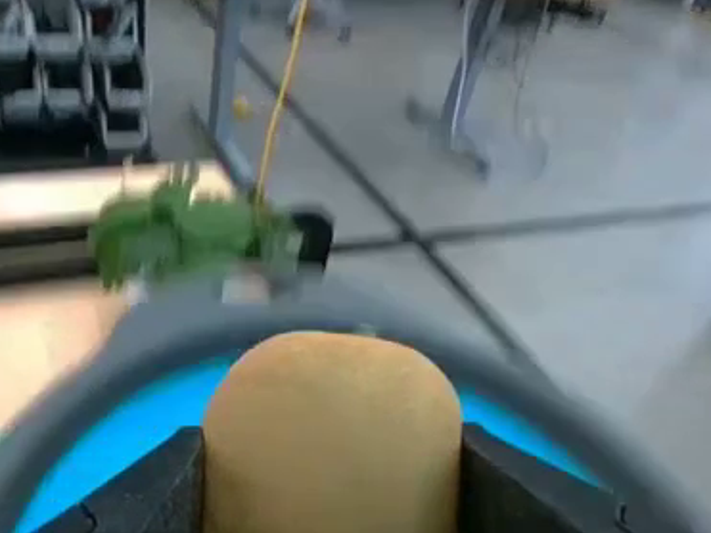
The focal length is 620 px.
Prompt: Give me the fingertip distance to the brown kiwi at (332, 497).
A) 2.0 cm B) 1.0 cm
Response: A) 2.0 cm

